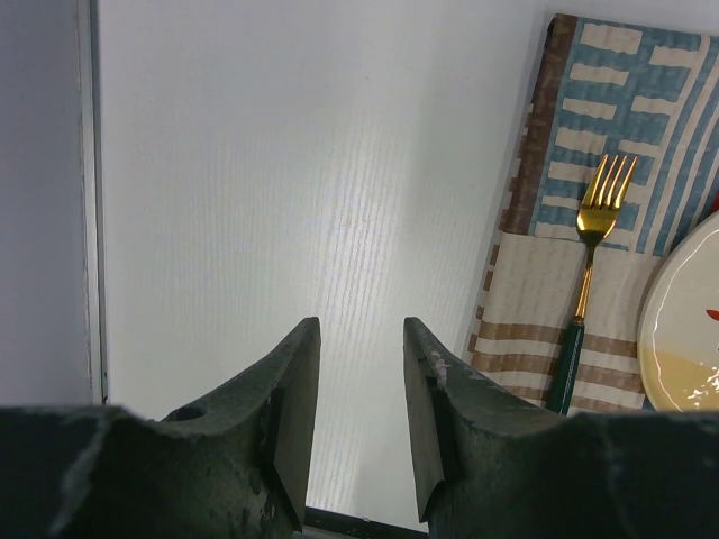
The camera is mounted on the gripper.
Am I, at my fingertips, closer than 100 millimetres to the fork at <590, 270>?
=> no
